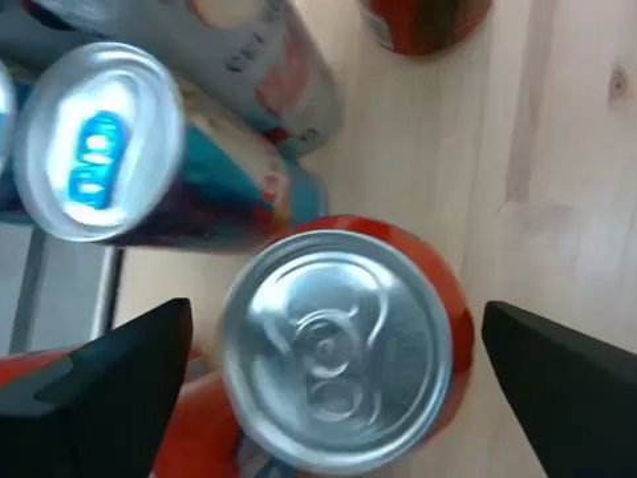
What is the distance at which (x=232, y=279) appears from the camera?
0.778 ft

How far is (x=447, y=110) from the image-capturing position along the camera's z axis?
0.215 meters

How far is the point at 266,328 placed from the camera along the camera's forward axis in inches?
3.93

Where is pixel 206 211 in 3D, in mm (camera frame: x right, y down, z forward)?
(-31, -8, 118)

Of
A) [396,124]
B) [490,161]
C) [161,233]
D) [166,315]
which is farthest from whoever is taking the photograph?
[490,161]

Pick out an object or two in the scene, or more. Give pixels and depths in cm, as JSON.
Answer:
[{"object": "red can", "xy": [335, 348], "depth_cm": 9.5}]

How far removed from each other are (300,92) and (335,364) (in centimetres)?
12.1

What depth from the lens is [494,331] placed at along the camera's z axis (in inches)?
4.04

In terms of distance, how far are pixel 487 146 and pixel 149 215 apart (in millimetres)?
208

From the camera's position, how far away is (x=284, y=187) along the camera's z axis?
162 mm

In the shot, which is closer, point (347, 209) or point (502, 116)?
point (347, 209)

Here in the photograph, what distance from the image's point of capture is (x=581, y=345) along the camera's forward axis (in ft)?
0.262

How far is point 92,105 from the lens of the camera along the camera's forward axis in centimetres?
10.8

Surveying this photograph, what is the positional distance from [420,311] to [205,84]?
98mm

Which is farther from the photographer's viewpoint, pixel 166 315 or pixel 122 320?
pixel 122 320

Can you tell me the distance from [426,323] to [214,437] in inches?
3.22

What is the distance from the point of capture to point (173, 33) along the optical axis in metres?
0.113

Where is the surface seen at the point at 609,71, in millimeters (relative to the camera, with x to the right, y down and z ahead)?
(156, -90, 237)
